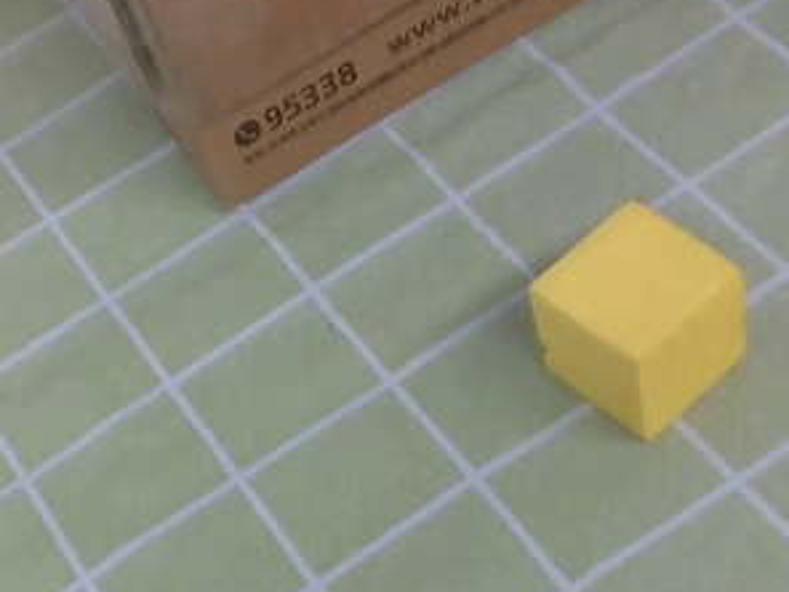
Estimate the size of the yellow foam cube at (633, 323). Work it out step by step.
Physical span ≈ 4.8 cm
Edge pixels: (572, 386), (711, 246)
Apparent span = sqrt((711 - 572)^2 + (386 - 246)^2) = 197 px
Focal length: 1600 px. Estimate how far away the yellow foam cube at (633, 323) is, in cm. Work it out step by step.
Depth = focal length * physical span / apparent span = 1600 * 4.8 / 197 = 39.0 cm
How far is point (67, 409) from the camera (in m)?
0.456
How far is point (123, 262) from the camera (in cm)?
48.0
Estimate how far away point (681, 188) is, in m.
0.442
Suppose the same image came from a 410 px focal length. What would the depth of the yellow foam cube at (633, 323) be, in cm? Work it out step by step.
Depth = focal length * physical span / apparent span = 410 * 4.8 / 197 = 10.0 cm
